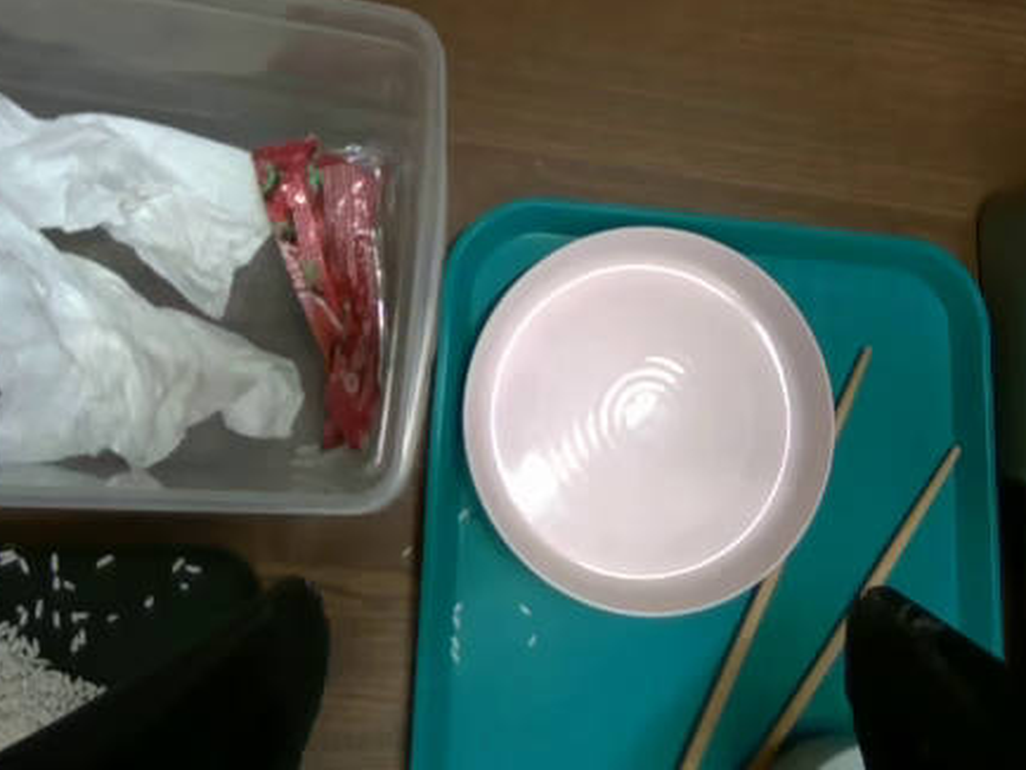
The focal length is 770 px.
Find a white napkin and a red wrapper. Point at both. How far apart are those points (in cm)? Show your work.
White napkin: pixel (86, 171), depth ≈ 31.3 cm
Red wrapper: pixel (322, 187), depth ≈ 33.5 cm
Offset in the image plane ≈ 9.0 cm
Depth offset = 33.5 − 31.3 = 2.2 cm
Distance = √(offset in the image plane² + depth offset²) = √(9.0² + 2.2²) = 9.3 cm
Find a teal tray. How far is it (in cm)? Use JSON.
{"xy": [570, 700], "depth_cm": 35.9}
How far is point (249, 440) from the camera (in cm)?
33.2
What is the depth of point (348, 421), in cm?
32.8
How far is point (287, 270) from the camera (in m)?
0.35
